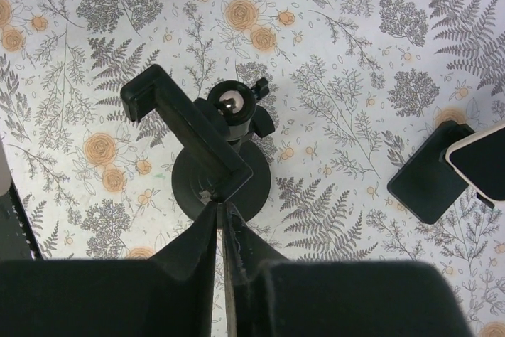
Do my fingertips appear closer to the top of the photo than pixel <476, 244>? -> Yes.
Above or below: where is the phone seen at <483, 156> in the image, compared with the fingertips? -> In the image, the phone seen at <483, 156> is above the fingertips.
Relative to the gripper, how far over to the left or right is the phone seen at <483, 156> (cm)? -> Close to 25 centimetres to the right.
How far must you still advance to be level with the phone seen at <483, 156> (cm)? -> Approx. 11 centimetres.
